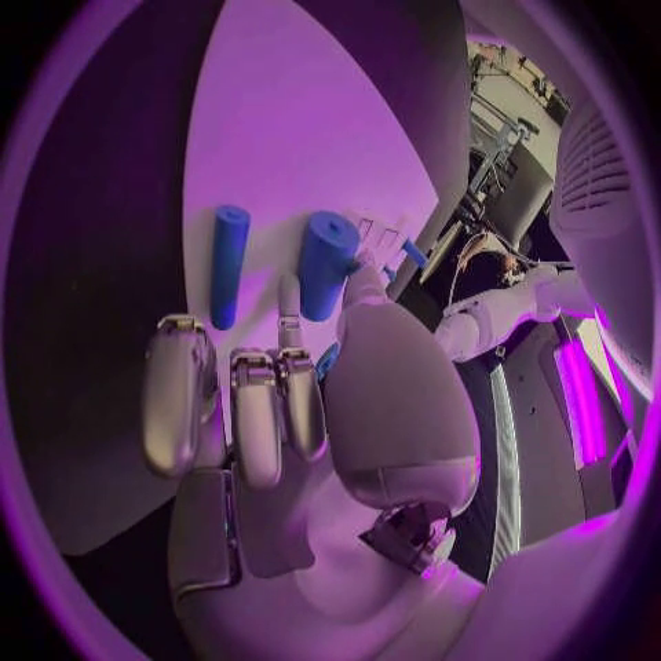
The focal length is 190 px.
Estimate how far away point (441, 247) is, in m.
1.382
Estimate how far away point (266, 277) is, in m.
0.111
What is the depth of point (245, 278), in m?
0.099
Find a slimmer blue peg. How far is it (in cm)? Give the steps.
Location: (227, 266)
Endpoints: (221, 330), (234, 206)
Size in the image = sqrt((234 - 221)^2 + (330 - 206)^2) = 125 px
Real size: about 4.9 cm
Depth = focal length * real size / size in the image = 190 * 4.9 / 125 = 7.4 cm
